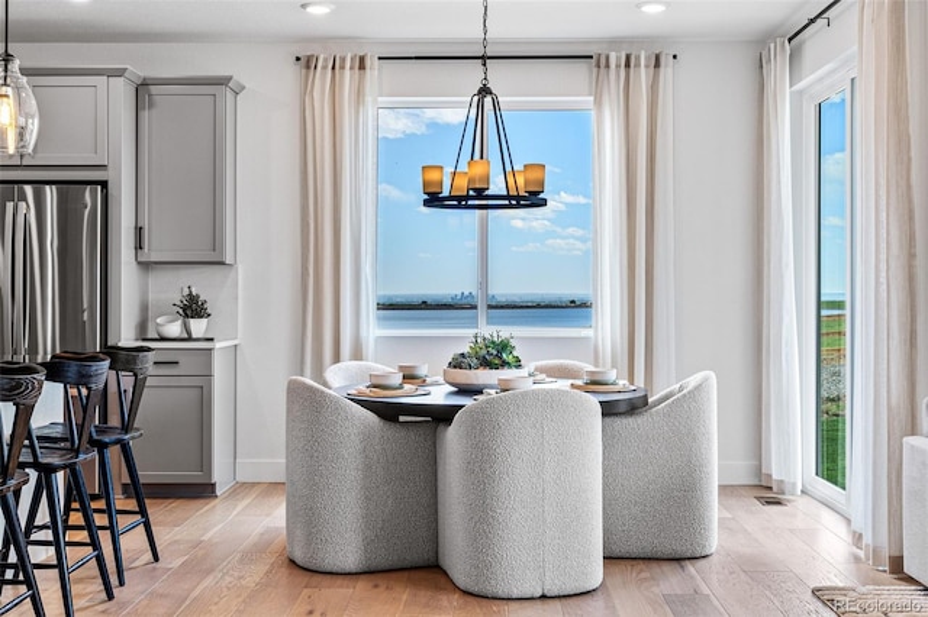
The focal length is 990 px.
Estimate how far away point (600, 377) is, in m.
4.434
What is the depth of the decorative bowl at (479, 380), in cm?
444.5
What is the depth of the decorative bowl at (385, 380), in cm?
438.3
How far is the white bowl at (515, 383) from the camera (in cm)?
415.2
